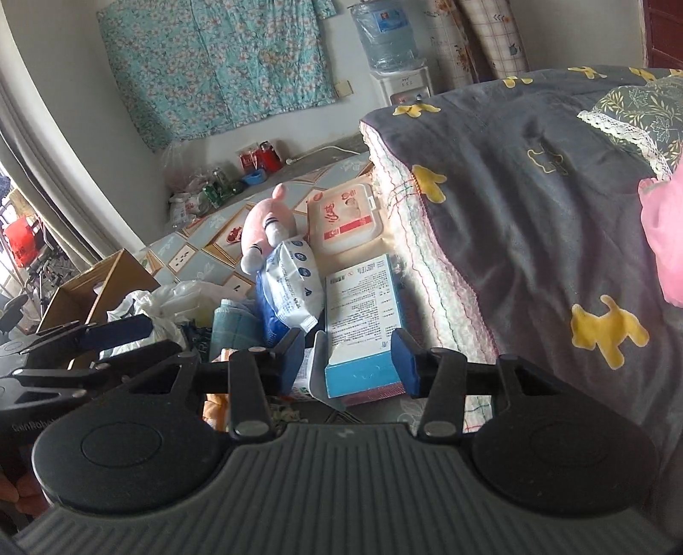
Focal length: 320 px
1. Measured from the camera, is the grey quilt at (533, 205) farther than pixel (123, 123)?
No
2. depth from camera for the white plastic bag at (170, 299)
36.3 cm from the camera.
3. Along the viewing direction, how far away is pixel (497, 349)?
Looks like 21.2 cm.
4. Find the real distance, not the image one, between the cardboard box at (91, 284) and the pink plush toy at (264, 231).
Around 45.9 cm, point to point.
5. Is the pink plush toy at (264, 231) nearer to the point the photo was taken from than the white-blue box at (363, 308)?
No
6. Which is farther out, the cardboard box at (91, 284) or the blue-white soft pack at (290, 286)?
That's the cardboard box.
